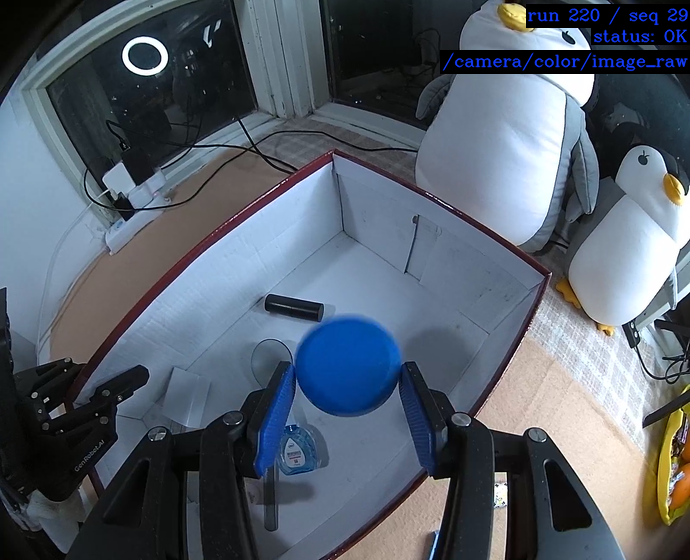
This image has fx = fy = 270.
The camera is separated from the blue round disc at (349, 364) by 113 mm.
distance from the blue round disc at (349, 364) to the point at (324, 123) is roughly 483 mm
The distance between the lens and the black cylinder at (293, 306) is 227 mm.
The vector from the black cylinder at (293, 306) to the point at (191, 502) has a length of 212 mm.
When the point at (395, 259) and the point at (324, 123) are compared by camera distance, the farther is the point at (324, 123).
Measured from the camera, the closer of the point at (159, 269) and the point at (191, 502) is the point at (191, 502).
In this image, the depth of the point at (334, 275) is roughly 256 mm.
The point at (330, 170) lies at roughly 205 mm from the camera.
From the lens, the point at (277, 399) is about 89 mm away.
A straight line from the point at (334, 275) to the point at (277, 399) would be 178 mm long.
